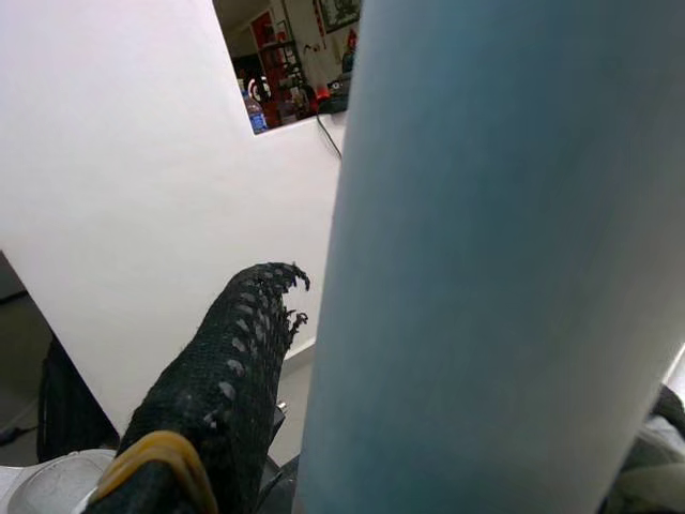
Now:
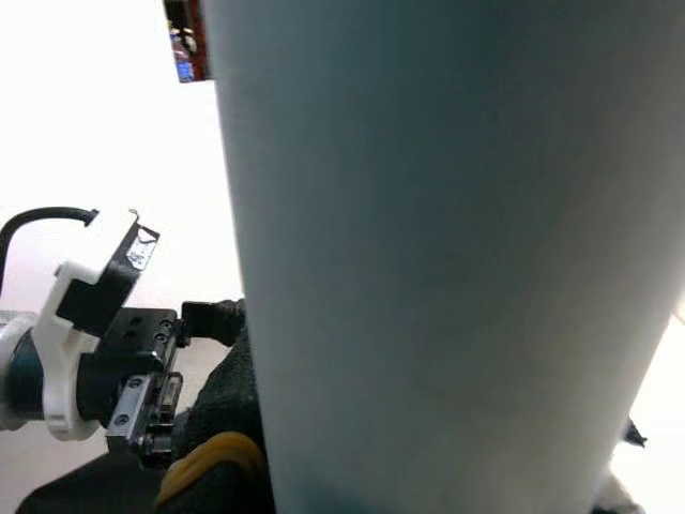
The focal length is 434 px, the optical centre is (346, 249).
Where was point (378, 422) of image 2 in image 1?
out of view
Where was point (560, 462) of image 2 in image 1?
out of view
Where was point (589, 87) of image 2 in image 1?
out of view
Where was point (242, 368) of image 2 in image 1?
on the gripper
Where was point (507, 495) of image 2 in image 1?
out of view
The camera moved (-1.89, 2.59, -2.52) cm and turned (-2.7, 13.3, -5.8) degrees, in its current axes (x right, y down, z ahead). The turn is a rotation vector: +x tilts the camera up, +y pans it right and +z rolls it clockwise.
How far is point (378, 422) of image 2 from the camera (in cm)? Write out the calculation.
Same point in image 1: out of view, so can't triangulate
Estimated depth ≈ 5.4 cm
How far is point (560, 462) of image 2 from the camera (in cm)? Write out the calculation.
Same point in image 1: out of view, so can't triangulate
Estimated depth ≈ 5.8 cm
